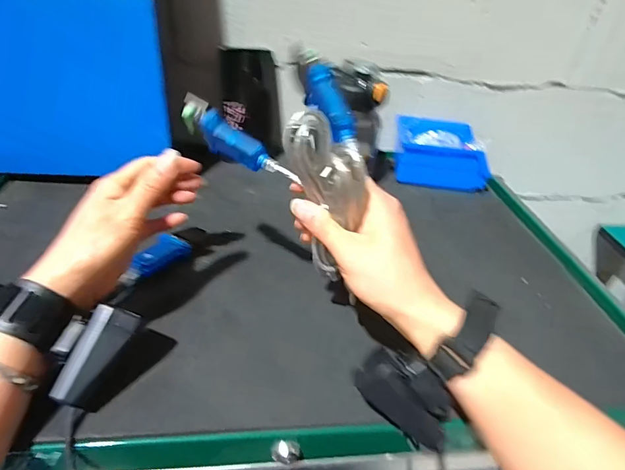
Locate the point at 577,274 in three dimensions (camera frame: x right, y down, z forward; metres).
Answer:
(0.303, 0.045, 0.462)

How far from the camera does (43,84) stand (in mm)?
1014

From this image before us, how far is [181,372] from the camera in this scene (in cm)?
32.8

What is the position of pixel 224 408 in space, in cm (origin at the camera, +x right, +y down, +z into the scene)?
(-6.8, 13.5, 31.4)

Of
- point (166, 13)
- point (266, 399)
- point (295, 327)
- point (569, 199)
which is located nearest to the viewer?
point (266, 399)

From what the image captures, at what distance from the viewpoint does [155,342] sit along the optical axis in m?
0.34

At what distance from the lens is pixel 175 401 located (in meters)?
0.31

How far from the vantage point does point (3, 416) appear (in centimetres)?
25.2

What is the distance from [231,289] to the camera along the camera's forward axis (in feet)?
1.32

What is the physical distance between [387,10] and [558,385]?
0.51m

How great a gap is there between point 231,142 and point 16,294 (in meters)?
0.18

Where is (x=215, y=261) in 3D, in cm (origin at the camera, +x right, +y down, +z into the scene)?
(-10.7, 2.9, 44.2)

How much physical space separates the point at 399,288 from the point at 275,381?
138 mm

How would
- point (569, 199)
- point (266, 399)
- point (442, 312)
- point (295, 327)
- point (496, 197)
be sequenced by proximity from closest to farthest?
1. point (442, 312)
2. point (266, 399)
3. point (295, 327)
4. point (496, 197)
5. point (569, 199)

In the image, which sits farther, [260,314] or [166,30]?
[166,30]

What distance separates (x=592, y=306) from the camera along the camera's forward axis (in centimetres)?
42.8

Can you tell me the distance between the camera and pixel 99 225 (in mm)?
289

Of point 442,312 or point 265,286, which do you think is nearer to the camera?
point 442,312

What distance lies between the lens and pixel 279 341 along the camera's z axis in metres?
0.37

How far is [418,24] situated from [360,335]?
453 mm

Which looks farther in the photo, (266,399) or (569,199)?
(569,199)

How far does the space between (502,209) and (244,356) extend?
41.8 cm

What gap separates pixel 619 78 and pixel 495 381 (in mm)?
653
